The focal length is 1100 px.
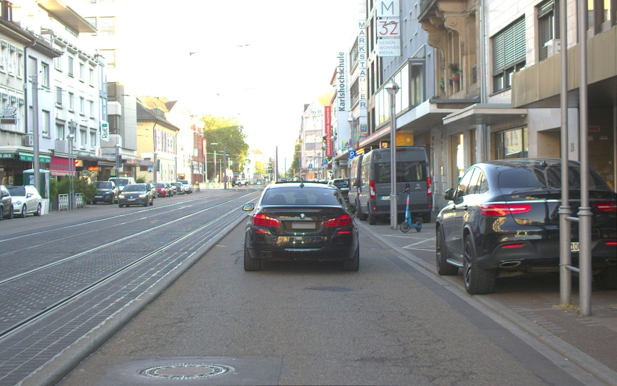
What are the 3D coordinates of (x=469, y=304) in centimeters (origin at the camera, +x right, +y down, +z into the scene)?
(202, 142, 1365)

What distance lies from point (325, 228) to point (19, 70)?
52.2 m

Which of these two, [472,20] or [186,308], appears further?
[472,20]

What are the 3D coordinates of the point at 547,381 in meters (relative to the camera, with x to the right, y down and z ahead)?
(1.87, 1.48, 8.54)

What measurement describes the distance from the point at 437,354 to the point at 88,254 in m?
13.5

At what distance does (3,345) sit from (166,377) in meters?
2.01

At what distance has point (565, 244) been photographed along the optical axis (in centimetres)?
1307

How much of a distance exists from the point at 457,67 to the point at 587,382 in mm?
36873

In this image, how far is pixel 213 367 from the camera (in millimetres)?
9098

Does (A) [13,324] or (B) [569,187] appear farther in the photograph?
(B) [569,187]

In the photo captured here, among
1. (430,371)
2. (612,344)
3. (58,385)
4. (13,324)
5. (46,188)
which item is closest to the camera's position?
(58,385)

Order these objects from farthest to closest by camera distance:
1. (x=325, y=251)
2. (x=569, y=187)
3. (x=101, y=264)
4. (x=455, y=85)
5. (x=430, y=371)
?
1. (x=455, y=85)
2. (x=101, y=264)
3. (x=325, y=251)
4. (x=569, y=187)
5. (x=430, y=371)

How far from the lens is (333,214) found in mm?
16913

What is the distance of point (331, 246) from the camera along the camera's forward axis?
1683 centimetres

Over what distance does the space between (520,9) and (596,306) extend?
2040cm

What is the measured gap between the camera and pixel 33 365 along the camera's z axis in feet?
28.8

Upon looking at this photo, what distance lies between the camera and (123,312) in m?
12.3

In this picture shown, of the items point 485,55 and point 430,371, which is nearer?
point 430,371

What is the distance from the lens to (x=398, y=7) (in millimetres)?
61312

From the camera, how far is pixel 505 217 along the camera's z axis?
13.3 m

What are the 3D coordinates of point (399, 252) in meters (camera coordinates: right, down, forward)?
(2.06, 1.39, 24.44)

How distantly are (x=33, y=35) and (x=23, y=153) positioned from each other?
946 cm

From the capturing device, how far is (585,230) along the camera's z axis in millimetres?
13176
